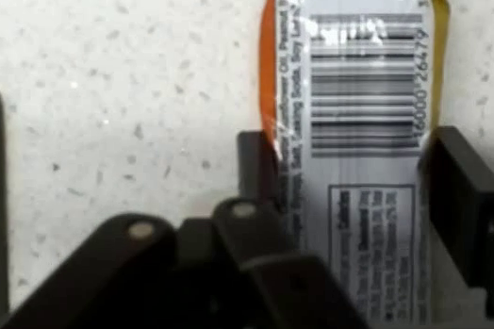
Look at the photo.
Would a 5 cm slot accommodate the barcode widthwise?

yes

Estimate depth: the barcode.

16.0 cm

